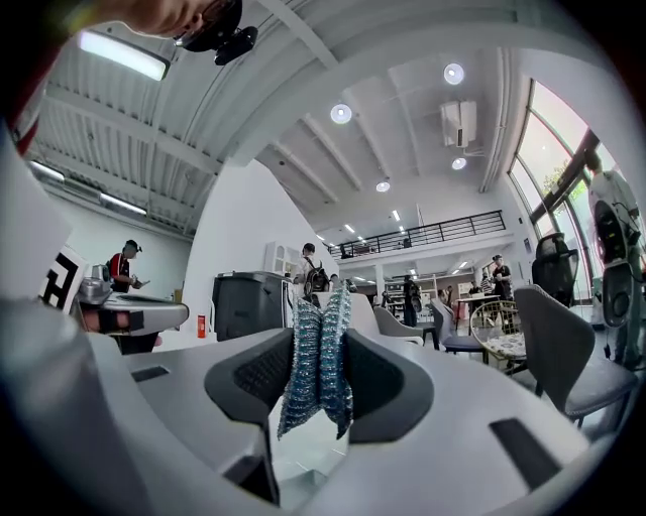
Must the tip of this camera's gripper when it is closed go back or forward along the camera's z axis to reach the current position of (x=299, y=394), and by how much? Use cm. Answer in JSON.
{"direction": "back", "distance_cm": 3.7}

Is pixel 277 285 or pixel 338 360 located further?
pixel 277 285

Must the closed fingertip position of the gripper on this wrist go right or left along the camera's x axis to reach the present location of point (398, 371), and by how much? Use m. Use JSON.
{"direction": "right", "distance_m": 0.038}

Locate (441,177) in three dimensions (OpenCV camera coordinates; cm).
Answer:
(453.0, -292.3, 455.1)

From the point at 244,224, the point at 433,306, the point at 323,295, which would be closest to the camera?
the point at 323,295

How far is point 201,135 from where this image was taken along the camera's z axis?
1.278 m

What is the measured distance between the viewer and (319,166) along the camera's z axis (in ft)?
18.296

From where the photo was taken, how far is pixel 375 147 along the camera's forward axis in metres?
4.406

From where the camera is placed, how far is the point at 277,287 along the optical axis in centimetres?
127.6

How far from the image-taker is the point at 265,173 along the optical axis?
3018 mm

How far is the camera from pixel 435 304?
43.23 inches

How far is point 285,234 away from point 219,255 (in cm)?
196.2

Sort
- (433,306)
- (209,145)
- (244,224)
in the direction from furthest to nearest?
(244,224) → (209,145) → (433,306)

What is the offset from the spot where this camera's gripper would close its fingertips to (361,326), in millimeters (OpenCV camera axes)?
(261, 405, 801)

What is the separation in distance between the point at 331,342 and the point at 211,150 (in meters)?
2.514

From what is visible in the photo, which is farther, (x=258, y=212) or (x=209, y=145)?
(x=258, y=212)

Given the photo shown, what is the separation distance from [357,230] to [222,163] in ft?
19.016

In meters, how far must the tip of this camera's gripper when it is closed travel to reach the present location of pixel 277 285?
1.253

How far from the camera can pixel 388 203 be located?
5.728 m

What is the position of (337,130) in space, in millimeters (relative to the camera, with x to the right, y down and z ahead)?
(507, -4087, 4181)

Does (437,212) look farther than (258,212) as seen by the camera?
Yes

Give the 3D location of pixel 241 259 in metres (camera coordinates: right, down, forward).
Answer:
(-1.253, 0.076, 2.215)

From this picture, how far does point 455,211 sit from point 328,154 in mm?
5050

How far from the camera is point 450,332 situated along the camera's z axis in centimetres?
108.9

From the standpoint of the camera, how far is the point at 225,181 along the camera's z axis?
1.416 metres

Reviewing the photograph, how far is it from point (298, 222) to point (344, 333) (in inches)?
147.05

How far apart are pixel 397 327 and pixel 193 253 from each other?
176.8 centimetres
